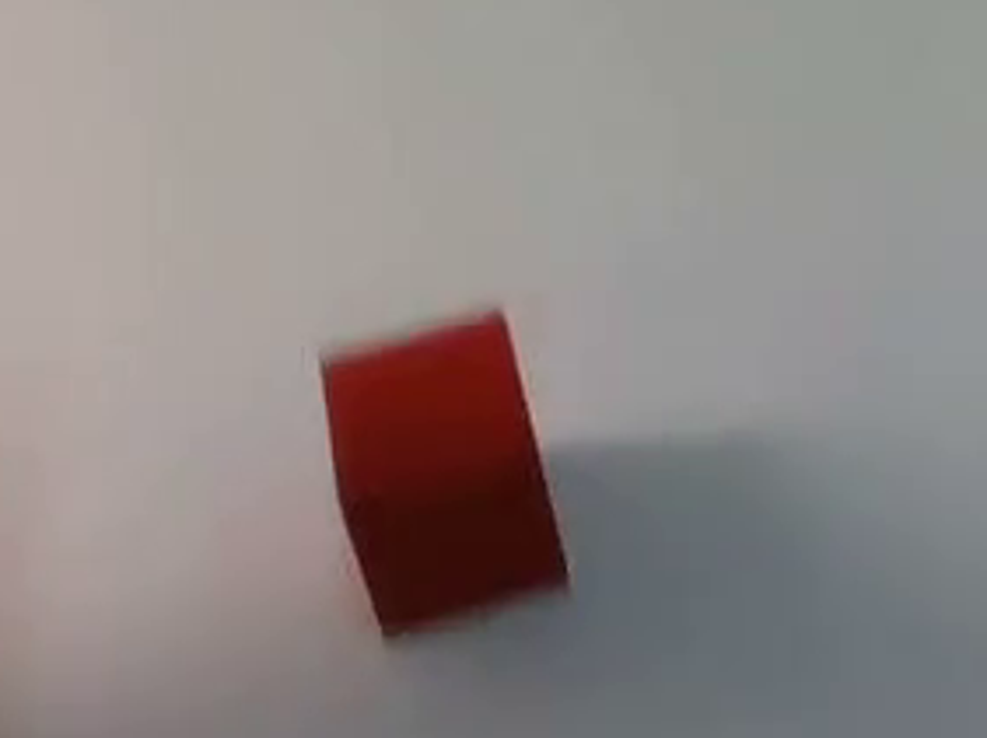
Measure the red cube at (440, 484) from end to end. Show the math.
True size ≈ 6.9 cm
Edges: (404, 340), (471, 608)
Size in the image = √((471 - 404)² + (608 - 340)²) = 276 px
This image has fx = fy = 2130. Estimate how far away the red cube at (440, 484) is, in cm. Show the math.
Depth = focal length · true size / size in the image = 2130 · 6.9 / 276 = 53.2 cm
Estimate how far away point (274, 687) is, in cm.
53.3
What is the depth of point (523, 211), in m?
0.663
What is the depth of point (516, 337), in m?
0.620
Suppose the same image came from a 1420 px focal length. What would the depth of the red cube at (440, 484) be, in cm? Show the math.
Depth = focal length · true size / size in the image = 1420 · 6.9 / 276 = 35.5 cm
